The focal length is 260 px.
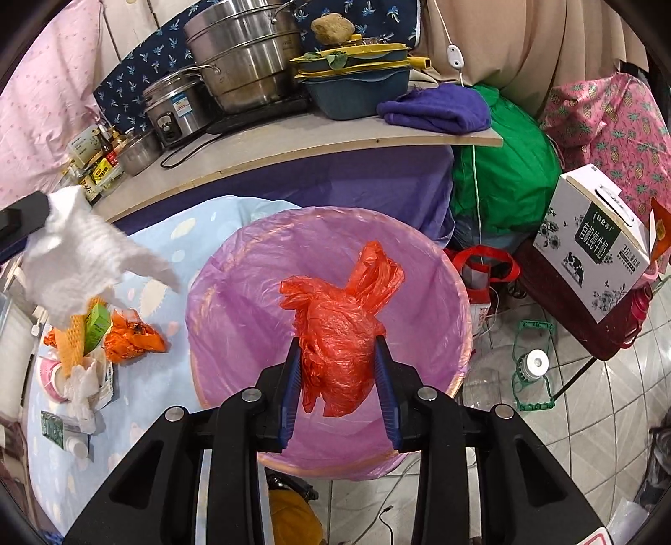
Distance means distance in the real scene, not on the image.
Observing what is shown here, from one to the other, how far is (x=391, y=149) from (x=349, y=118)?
0.340 ft

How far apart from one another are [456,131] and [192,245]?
43.3 cm

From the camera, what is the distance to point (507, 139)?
42.3cm

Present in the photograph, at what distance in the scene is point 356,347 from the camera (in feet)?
0.368

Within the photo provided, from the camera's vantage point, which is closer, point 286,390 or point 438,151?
point 286,390

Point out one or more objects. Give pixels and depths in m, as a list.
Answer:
- crumpled red plastic bag [335,331]: 0.114 m
- pale blue spotted blanket [201,234]: 0.349 m
- purple plastic liner [234,302]: 0.260 m

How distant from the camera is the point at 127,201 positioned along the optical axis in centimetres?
50.8

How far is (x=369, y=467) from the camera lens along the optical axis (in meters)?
0.131

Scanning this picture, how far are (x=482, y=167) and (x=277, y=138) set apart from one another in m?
0.435

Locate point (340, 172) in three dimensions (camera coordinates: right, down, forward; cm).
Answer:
(0.7, -22.9, 51.3)

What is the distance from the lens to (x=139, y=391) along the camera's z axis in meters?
0.213

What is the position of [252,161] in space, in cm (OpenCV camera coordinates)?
(-14.7, -20.9, 40.0)

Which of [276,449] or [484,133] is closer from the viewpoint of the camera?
[276,449]

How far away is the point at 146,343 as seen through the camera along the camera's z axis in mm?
229

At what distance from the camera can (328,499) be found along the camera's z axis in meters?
0.651

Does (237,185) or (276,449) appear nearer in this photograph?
(276,449)

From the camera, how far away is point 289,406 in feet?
0.252

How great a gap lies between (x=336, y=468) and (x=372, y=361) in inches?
3.35
